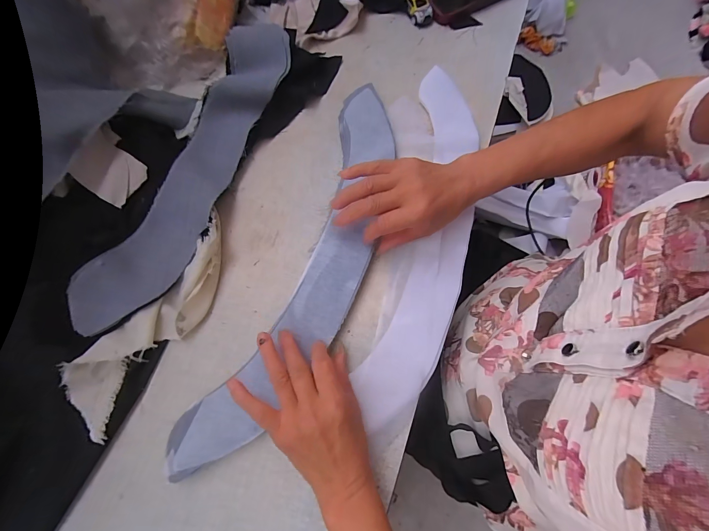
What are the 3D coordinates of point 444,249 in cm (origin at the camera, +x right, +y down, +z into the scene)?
(10.2, -1.8, 35.3)

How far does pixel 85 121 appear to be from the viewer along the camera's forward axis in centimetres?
31.6

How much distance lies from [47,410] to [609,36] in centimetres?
165.3

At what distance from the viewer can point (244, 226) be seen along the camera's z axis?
374mm

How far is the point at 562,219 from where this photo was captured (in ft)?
2.50

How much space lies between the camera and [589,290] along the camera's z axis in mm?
225

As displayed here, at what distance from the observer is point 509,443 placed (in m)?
0.24

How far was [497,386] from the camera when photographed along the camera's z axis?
27.9 centimetres

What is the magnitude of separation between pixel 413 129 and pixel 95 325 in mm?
425

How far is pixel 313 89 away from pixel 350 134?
9.5cm

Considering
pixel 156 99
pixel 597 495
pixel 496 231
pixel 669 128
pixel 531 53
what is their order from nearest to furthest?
pixel 597 495
pixel 669 128
pixel 156 99
pixel 496 231
pixel 531 53

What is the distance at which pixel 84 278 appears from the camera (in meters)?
0.30

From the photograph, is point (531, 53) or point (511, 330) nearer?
point (511, 330)

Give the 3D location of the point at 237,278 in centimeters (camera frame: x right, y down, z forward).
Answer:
(-13.4, 1.5, 35.6)

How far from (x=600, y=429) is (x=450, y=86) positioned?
42.3cm

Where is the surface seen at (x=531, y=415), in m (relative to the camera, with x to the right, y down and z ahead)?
(0.127, 0.108, 0.224)

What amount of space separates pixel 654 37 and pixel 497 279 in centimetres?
129.1

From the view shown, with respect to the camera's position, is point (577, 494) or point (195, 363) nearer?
point (577, 494)

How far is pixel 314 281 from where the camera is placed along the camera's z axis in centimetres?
33.8

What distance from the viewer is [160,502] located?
29.5 cm

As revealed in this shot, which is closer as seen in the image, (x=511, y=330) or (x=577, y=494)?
(x=577, y=494)

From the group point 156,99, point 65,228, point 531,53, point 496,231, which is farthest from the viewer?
point 531,53

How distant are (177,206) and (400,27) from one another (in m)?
0.41
